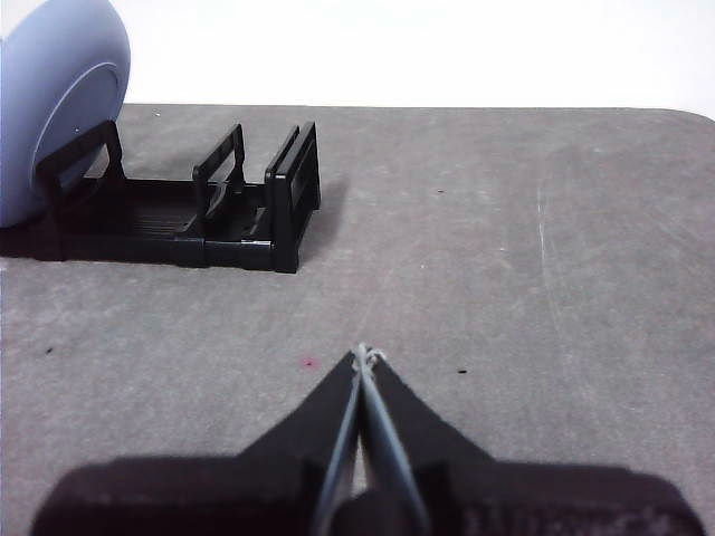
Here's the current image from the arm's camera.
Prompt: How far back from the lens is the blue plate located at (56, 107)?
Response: About 13.2 in.

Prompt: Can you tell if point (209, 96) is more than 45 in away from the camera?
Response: No.

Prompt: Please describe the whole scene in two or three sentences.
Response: A camera looks past a dark gripper over a worn grey surface with a few small marks on it. On the left, a black rack stands with a round, pale blue dish leaning in it. The rest of the surface is mostly empty, and the background is plain white.

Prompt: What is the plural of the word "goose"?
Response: Geese

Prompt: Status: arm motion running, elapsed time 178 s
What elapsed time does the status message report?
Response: 178 s

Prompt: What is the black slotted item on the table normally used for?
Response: Holding dishes upright

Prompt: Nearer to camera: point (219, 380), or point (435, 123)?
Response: Point (219, 380).

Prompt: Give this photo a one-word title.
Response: Tabletop

